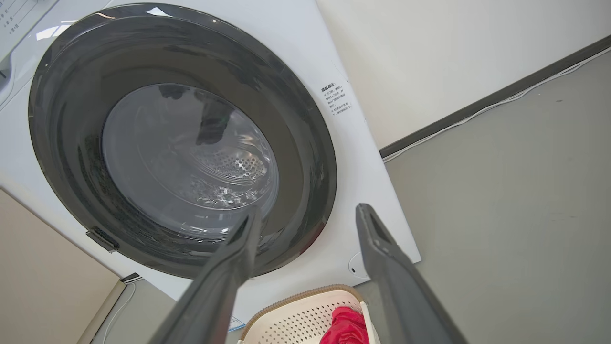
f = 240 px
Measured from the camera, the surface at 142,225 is 45.0 centimeters away.
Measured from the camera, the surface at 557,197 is 50.2 centimeters away.
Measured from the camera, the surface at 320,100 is 34.8 centimeters away.
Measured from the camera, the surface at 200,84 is 30.8 centimeters away.
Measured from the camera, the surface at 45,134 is 32.4 centimeters away.
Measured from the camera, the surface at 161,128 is 38.2 centimeters away.
